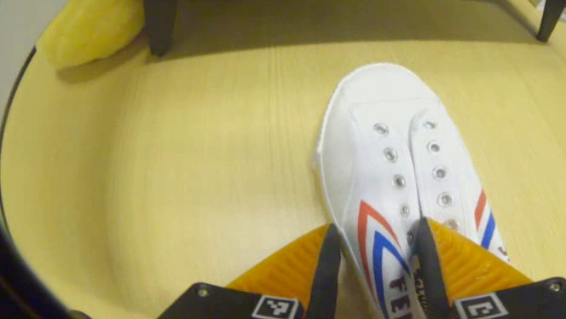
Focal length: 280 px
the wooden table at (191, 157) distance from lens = 0.185 m
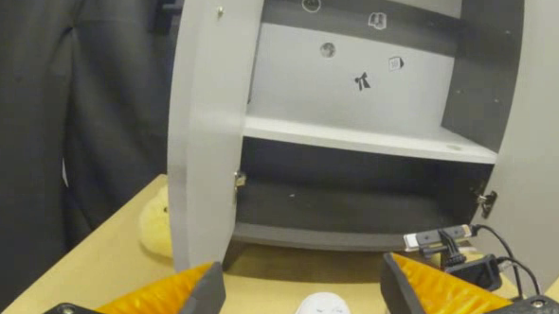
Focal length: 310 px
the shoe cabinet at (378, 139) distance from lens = 0.481 m
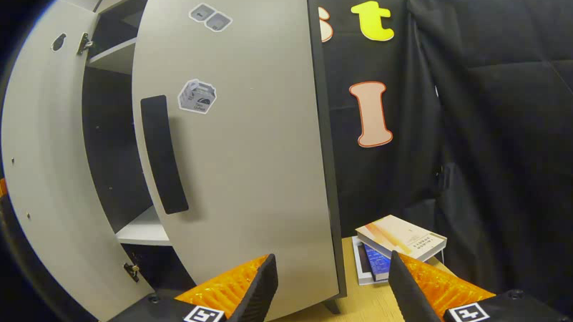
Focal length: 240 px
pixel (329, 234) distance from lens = 0.340 m
